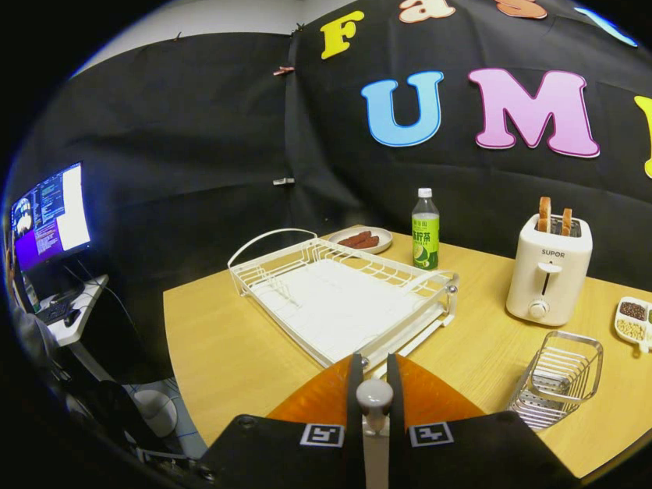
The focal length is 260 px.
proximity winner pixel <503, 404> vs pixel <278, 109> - Pixel <503, 404>
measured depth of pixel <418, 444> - 1.9 in
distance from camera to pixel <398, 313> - 15.8 in
